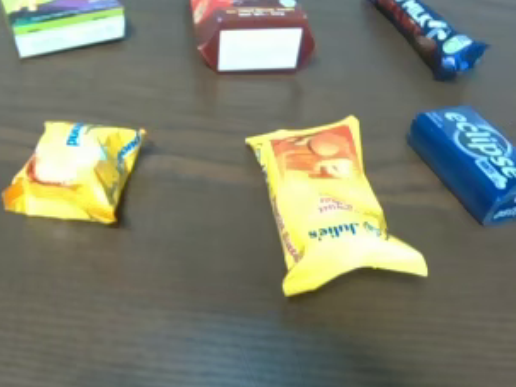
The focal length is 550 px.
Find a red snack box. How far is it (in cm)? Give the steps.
Pixel: (251, 29)
Edges: (193, 13), (303, 13)
Size in pixels = 303 - 193 = 110 px
Real size: about 7.6 cm
Distance = focal length * real size / size in pixels = 550 * 7.6 / 110 = 38.0 cm
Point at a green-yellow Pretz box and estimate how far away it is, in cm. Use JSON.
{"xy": [62, 9], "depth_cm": 38.1}
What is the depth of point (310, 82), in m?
0.381
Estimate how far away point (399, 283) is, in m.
0.271
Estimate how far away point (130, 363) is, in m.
0.240
